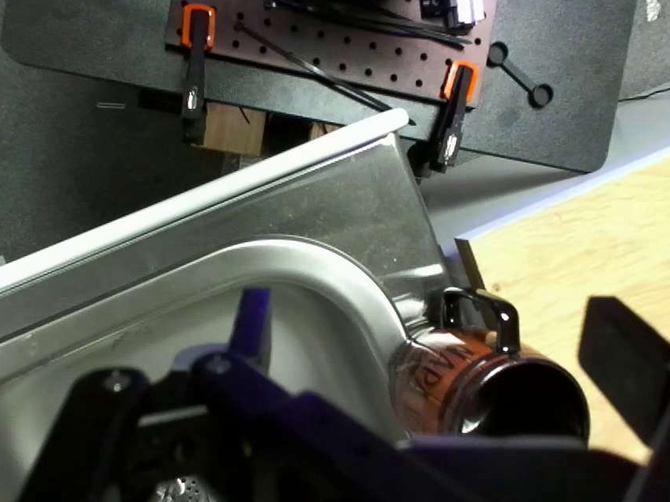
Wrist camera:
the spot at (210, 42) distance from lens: 53.9 cm
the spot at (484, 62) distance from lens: 59.2 cm
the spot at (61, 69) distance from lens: 52.4 cm
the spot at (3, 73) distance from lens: 120.7 cm
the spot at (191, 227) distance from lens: 40.8 cm
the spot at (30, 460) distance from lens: 50.2 cm
